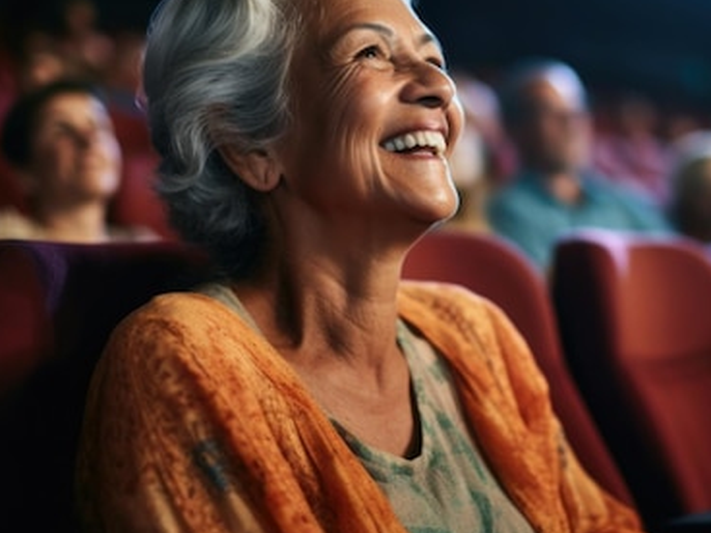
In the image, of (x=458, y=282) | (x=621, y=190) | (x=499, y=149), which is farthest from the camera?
(x=499, y=149)

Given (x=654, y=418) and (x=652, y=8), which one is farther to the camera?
(x=652, y=8)

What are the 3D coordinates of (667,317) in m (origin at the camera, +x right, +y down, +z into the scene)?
(0.35, 0.06, 1.33)

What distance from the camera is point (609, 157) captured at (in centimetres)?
431

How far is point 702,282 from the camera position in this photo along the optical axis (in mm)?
1383

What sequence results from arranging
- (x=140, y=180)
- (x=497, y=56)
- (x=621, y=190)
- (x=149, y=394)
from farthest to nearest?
(x=497, y=56), (x=621, y=190), (x=140, y=180), (x=149, y=394)

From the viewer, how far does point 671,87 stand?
744 centimetres

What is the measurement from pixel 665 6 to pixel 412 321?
6.60 meters

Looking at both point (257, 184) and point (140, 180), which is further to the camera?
point (140, 180)

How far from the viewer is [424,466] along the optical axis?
866mm

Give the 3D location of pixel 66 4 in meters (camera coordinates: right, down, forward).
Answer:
(-0.98, -0.90, 4.19)

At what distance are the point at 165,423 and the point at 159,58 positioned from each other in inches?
12.1

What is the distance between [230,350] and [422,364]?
0.23 meters

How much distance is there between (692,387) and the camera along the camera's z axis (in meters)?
1.32

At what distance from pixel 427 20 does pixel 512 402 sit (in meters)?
6.15

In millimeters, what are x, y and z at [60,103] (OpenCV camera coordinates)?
(-470, -261, 1964)

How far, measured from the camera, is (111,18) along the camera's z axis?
6.05m

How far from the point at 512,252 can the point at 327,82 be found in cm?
41

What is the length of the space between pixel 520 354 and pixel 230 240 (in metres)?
0.28

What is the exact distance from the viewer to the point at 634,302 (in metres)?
1.29

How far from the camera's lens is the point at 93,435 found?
30.6 inches

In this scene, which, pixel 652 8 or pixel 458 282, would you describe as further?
pixel 652 8

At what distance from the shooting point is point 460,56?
6868 mm
